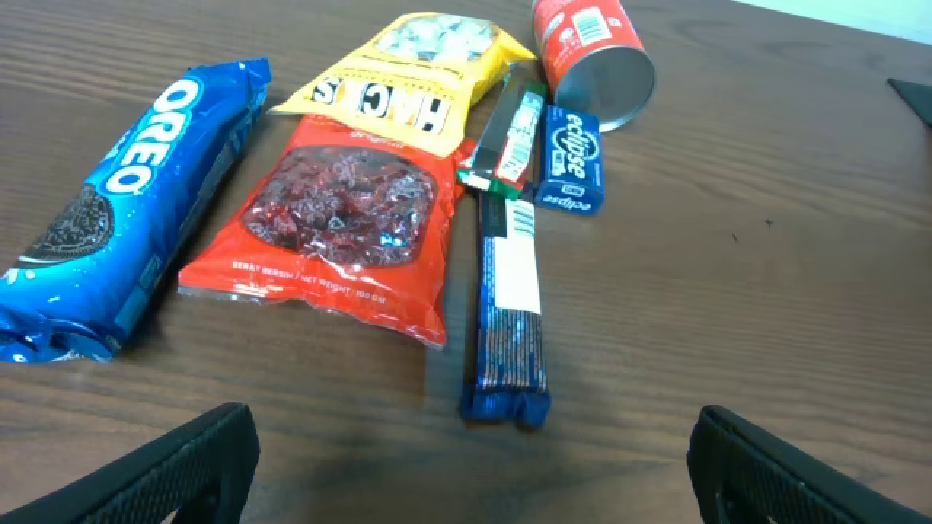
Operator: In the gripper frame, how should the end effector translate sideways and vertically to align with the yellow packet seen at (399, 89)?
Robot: In the gripper's own frame, pointing the fingers straight at the yellow packet seen at (399, 89) calls for a shift of 4.0 cm to the left and 4.2 cm up.
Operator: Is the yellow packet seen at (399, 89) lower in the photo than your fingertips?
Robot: No.
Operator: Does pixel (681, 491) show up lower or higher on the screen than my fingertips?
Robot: In the picture, pixel (681, 491) appears lower than the fingertips.
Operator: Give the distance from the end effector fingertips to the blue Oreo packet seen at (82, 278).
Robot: Measured at the fingertips, my distance to the blue Oreo packet seen at (82, 278) is 16.1 cm.
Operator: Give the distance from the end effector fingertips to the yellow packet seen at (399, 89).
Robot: Measured at the fingertips, my distance to the yellow packet seen at (399, 89) is 23.0 cm.
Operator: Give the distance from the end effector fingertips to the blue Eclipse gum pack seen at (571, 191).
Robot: Measured at the fingertips, my distance to the blue Eclipse gum pack seen at (571, 191) is 20.6 cm.
